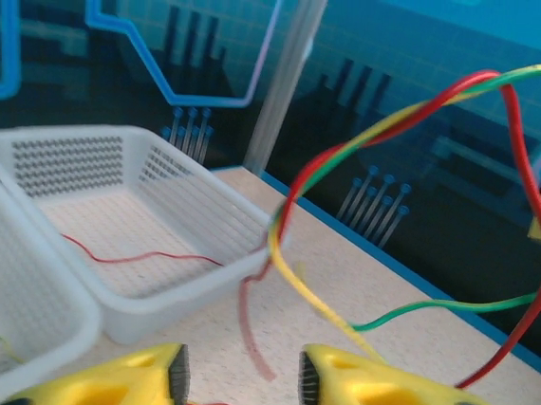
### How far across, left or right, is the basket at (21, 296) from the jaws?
Approximately 206 mm left.

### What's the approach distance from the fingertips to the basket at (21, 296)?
About 203 mm along the axis.

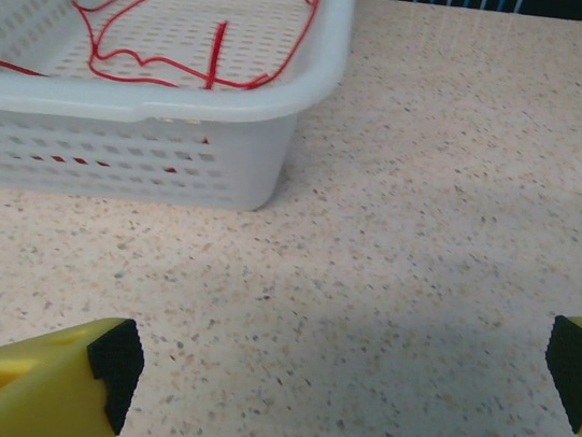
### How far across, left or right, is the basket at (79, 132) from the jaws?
Approximately 106 mm left.

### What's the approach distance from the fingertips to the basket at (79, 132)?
About 91 mm along the axis.

